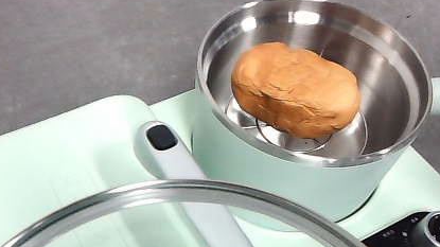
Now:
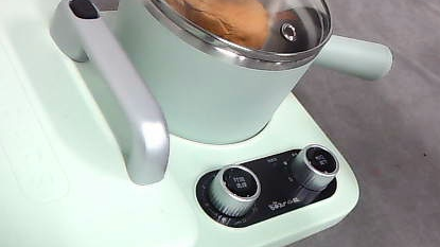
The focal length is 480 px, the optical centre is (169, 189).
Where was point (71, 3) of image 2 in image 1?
[150, 133]
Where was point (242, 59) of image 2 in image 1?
[332, 161]
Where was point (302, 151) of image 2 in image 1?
[423, 219]
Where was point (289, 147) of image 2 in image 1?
[408, 212]
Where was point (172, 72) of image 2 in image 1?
[259, 177]
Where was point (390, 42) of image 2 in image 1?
out of view
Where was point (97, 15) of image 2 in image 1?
[175, 141]
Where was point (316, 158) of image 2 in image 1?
out of view
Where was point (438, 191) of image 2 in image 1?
out of view
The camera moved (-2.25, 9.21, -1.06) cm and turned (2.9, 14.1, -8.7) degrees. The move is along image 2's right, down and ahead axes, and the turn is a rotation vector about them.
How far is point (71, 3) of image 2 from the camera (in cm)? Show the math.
Same point in image 1: (150, 133)
Lens distortion: small
Corrected for the turn = (150, 133) rotated by (-2.9, -14.1, 8.7) degrees = (36, 144)
Shift in y = 144 - 3 = 141 px
Pixels from centre = 144 - 189 = -45 px
Depth = (focal length * move down - pixels from centre * move ahead) / shift = (480 * 9.21 - (-45) * (-1.06)) / 141 = (4420.8 - 47.7) / 141 = 4373.1 / 141 = 31.0 cm
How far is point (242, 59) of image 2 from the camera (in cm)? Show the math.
Same point in image 1: (332, 161)
Lens distortion: small
Corrected for the turn = (332, 161) rotated by (-2.9, -14.1, 8.7) degrees = (209, 201)
Shift in y = 201 - 59 = 142 px
Pixels from centre = 201 - 189 = 12 px
Depth = (focal length * move down - pixels from centre * move ahead) / shift = (480 * 9.21 - 12 * (-1.06)) / 142 = (4420.8 - (-12.72)) / 142 = 4433.52 / 142 = 31.2 cm
